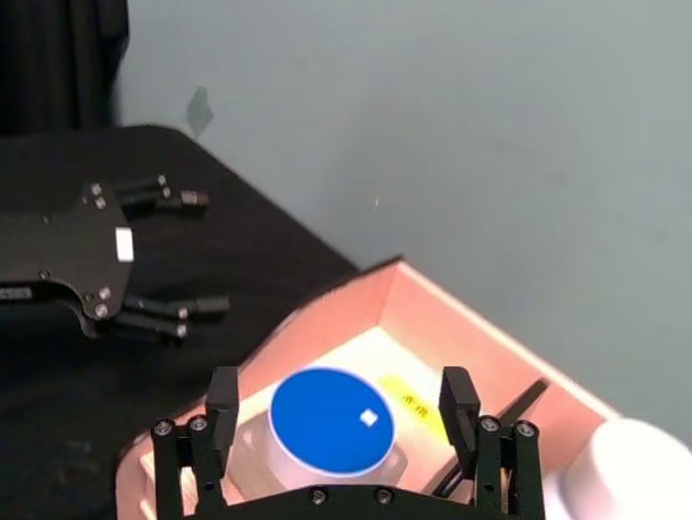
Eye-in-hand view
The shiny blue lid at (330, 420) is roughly 49 millimeters across.
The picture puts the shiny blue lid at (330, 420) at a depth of 202 millimeters.
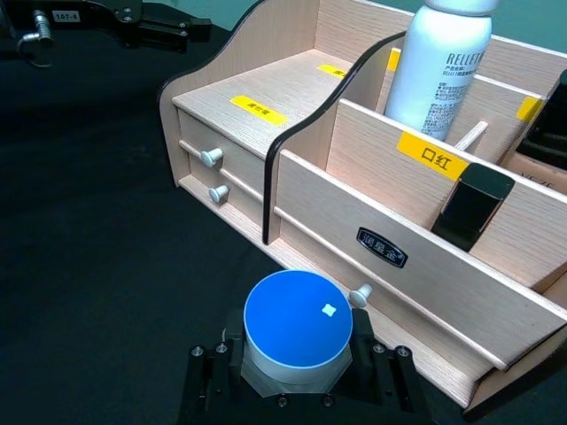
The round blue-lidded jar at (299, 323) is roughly 46 millimeters across.
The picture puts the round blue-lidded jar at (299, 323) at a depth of 149 millimeters.
